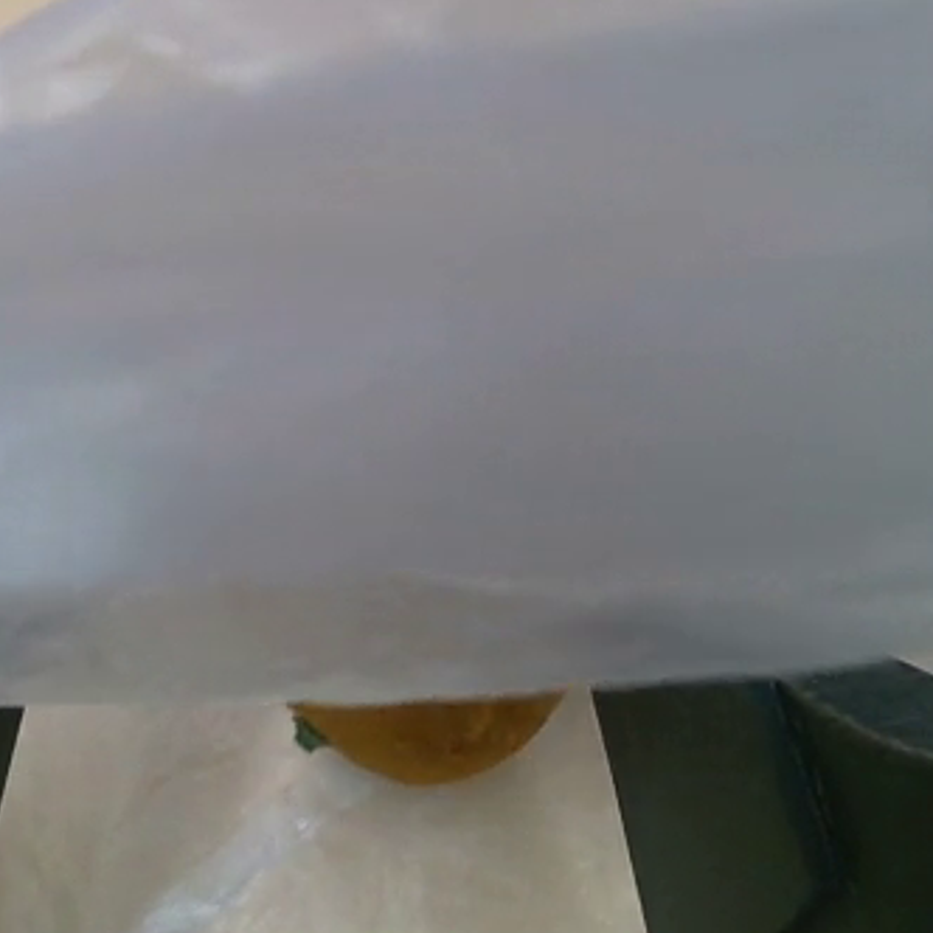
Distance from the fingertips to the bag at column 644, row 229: 0.105 m.
